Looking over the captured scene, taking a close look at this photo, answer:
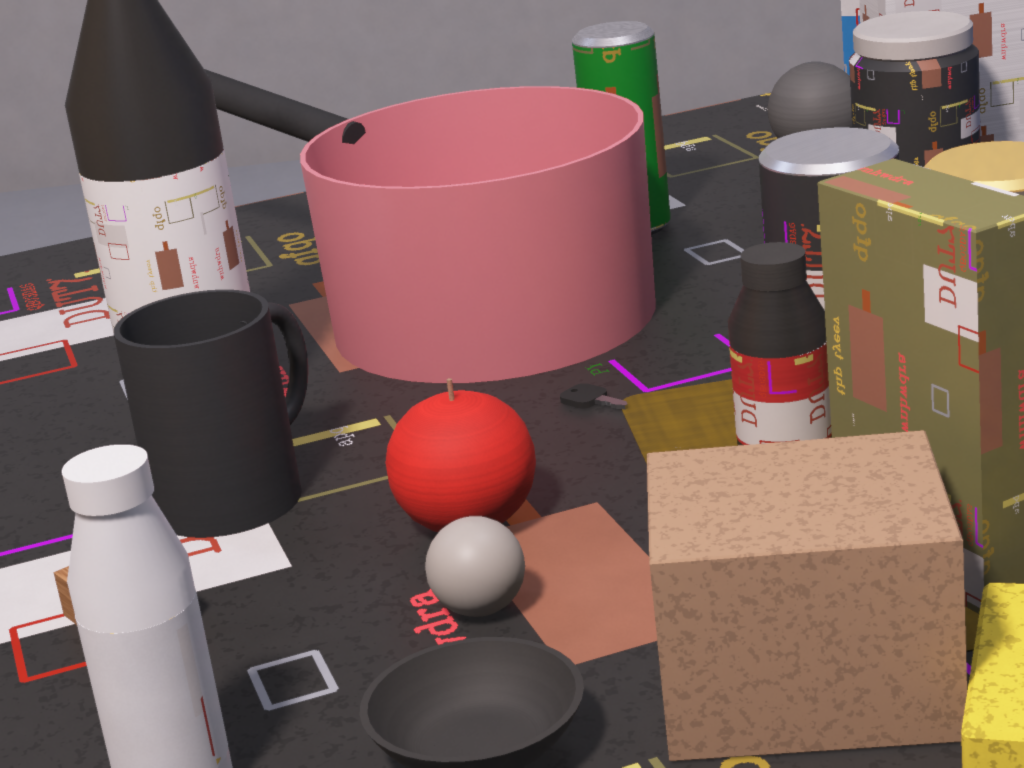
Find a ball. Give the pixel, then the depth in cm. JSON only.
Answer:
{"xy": [810, 99], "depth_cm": 132.8}

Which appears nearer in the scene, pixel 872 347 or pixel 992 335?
pixel 992 335

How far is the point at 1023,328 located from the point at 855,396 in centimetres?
9.1

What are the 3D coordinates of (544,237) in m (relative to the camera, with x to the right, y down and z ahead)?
(0.018, -0.079, 1.031)

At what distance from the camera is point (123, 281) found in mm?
991

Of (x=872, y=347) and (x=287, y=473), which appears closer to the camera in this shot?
(x=872, y=347)

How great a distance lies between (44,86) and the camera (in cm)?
395.3

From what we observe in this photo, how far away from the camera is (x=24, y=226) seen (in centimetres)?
379.4

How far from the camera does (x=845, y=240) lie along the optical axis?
2.549 ft

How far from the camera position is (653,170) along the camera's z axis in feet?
4.051

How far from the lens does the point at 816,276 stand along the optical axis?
1.010 meters

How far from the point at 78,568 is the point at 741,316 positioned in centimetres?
34.8

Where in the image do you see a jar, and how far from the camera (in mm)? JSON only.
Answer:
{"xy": [917, 82], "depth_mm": 1197}

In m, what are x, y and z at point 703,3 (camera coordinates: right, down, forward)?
(0.388, -0.772, 3.865)

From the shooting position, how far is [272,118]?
118.9 cm

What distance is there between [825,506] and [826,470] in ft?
0.097

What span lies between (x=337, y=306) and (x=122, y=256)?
0.502 feet

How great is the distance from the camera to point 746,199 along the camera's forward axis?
1298 millimetres
